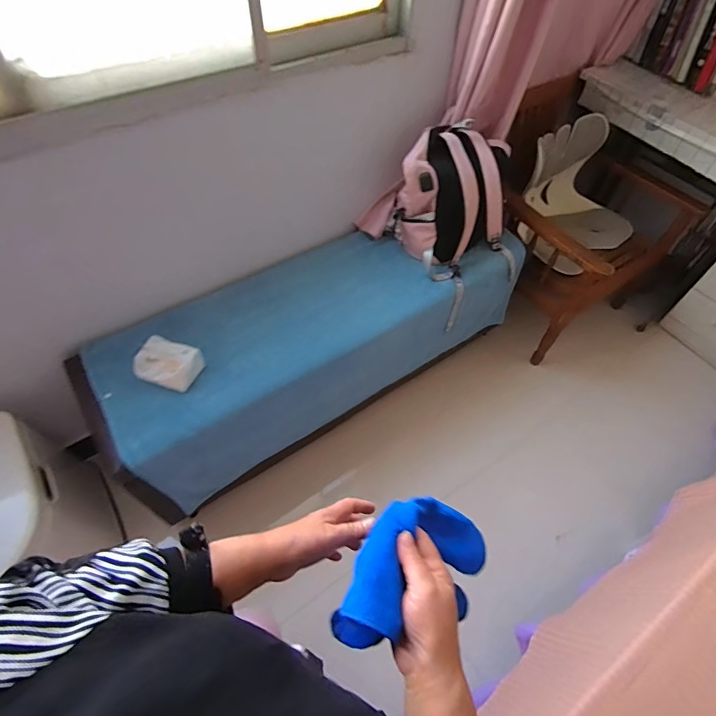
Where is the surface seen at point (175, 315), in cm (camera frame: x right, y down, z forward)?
(-50.8, -11.6, 124.2)

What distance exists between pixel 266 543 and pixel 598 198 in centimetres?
216.5

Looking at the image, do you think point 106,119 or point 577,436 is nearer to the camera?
point 106,119

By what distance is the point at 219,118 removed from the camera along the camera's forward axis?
104.8 centimetres

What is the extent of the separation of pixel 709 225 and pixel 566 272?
0.695 meters

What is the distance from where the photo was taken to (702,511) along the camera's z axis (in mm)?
1080

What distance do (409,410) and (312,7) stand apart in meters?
1.287

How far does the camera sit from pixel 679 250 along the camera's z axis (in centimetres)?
179.5

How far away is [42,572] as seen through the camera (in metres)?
0.336

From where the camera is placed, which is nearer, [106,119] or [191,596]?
[191,596]

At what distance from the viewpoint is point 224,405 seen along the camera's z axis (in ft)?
3.668

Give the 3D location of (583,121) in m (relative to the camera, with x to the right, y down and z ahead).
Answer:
(0.847, -0.883, 1.642)

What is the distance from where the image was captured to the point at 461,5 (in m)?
1.196

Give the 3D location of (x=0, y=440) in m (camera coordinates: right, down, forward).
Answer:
(-0.989, 0.232, 1.231)

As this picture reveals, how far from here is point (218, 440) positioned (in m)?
1.154

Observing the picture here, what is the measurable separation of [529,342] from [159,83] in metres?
1.544

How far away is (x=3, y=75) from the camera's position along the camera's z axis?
75.3 centimetres

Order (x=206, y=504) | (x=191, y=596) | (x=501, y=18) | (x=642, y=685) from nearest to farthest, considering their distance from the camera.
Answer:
(x=191, y=596), (x=642, y=685), (x=501, y=18), (x=206, y=504)

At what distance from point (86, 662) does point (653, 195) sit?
86.84 inches

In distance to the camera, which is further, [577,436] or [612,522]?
[612,522]

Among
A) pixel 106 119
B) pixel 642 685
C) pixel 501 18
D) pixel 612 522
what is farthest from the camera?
pixel 612 522

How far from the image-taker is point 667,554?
99.8 cm

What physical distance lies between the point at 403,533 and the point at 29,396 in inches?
49.15
